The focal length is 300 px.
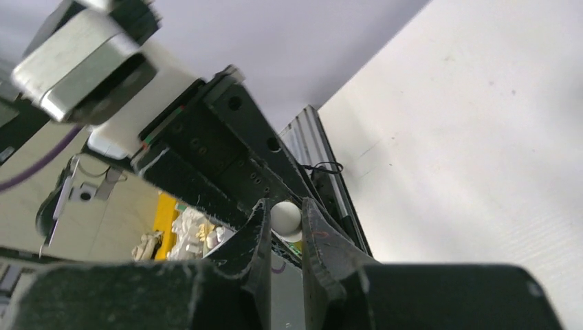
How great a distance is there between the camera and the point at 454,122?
422 mm

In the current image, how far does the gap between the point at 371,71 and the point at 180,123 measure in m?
0.537

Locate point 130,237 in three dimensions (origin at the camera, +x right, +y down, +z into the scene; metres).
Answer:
(-1.405, 0.610, 2.571)

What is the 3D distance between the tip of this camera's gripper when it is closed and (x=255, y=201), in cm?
5.7

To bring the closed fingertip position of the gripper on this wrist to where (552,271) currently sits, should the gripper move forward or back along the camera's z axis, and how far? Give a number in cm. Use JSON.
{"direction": "forward", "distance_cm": 13.0}

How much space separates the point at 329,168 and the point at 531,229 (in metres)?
0.330

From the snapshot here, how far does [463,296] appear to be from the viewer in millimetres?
32

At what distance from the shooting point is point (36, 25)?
0.534 m

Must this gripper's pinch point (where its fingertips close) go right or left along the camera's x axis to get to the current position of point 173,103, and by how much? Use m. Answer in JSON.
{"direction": "left", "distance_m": 0.063}

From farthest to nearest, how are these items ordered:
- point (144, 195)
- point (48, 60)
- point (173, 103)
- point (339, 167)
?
point (144, 195), point (339, 167), point (173, 103), point (48, 60)

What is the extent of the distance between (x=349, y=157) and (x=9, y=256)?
8.105ft

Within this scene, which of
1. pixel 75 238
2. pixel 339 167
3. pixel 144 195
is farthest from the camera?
pixel 144 195

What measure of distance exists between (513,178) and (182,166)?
0.360 meters

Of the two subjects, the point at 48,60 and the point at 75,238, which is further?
the point at 75,238

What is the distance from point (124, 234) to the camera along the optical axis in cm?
255.2

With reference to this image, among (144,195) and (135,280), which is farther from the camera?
(144,195)

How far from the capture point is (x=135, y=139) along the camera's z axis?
157 mm

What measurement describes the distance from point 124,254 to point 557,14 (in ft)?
9.413

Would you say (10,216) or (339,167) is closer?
(339,167)

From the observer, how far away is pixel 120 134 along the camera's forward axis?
0.503 feet

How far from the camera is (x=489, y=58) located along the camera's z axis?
42.0cm

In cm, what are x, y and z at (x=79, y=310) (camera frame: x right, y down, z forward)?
(-2.2, 1.5, 3.0)

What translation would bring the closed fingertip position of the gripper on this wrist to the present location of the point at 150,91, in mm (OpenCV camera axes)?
(-72, -57, 3)

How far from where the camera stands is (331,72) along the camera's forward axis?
68.9 cm

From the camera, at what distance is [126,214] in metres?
2.659

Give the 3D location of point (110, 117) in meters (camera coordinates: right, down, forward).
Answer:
(-0.086, -0.024, 0.140)

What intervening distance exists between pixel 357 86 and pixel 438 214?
1.109 ft
